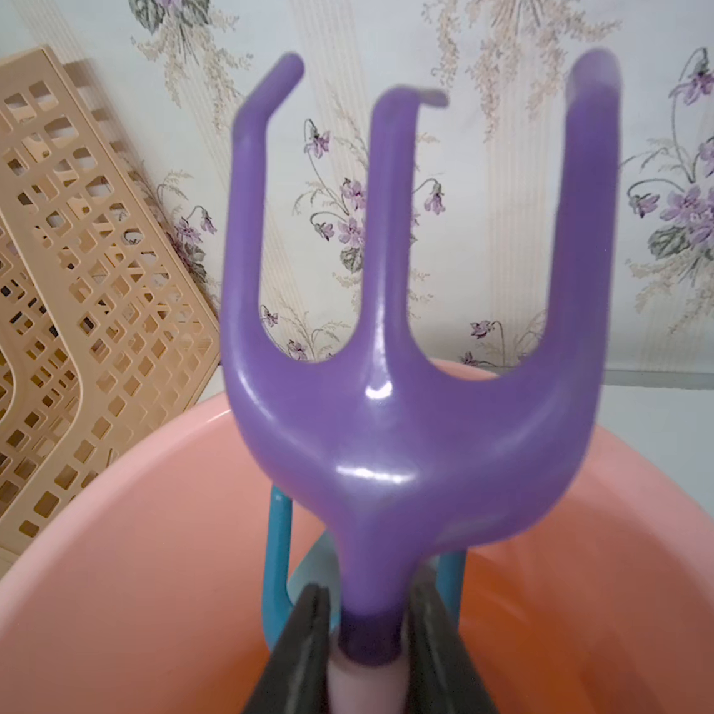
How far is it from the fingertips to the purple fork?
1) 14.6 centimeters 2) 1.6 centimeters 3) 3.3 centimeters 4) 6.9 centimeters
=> 3
